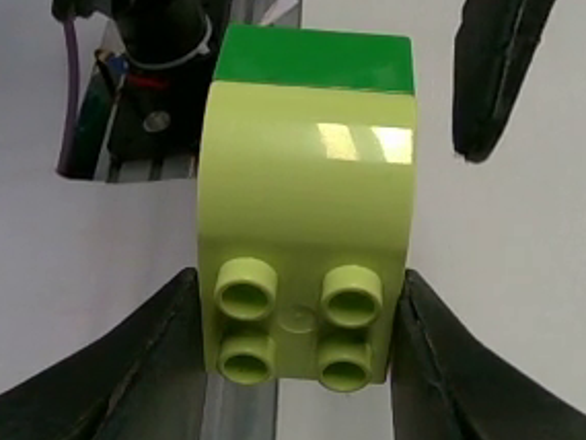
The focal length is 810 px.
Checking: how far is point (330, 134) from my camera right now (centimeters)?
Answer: Approximately 11.8 cm.
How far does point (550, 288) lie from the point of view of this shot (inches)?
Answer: 16.5 in.
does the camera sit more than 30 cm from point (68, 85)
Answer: yes
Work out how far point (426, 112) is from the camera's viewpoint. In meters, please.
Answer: The depth is 0.518 m.
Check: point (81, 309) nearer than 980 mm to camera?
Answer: yes
